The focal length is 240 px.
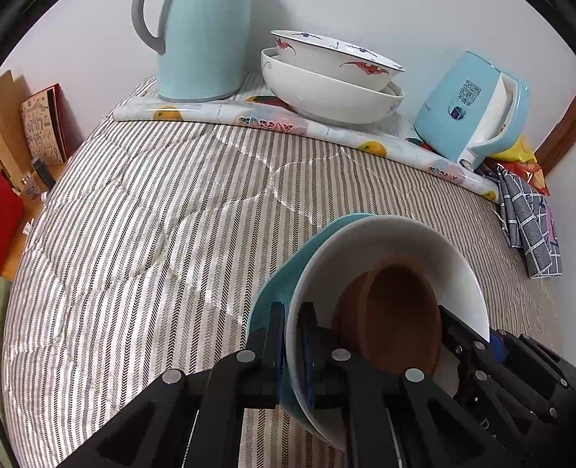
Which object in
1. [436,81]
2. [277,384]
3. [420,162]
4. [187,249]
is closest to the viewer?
[277,384]

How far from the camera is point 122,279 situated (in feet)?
0.48

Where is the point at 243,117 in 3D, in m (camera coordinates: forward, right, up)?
(0.238, -0.048, 0.129)

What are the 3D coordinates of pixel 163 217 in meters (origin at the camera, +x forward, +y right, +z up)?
(0.178, -0.102, 0.015)

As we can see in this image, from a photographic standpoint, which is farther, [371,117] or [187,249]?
[371,117]

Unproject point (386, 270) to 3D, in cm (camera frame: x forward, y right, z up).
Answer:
(11.0, 4.8, -1.8)

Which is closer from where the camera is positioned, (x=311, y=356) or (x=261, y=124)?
(x=311, y=356)

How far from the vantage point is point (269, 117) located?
9.52 inches

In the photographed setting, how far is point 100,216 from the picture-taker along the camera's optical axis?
0.16 meters

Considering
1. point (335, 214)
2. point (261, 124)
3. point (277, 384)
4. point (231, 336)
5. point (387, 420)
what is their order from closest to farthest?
point (387, 420) < point (277, 384) < point (231, 336) < point (335, 214) < point (261, 124)

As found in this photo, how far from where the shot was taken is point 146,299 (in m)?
0.14

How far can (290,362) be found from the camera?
3.23 inches

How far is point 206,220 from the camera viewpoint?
183mm

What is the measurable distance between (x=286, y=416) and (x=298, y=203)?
169mm

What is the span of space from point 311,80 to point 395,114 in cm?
25.7

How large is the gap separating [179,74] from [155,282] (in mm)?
253

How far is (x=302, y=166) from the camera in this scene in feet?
0.77

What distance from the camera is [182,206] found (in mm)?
186

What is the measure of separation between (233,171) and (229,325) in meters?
0.14

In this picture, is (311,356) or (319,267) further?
(319,267)

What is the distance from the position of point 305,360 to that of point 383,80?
0.29 m

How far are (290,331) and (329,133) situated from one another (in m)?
0.23

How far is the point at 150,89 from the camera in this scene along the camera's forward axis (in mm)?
279
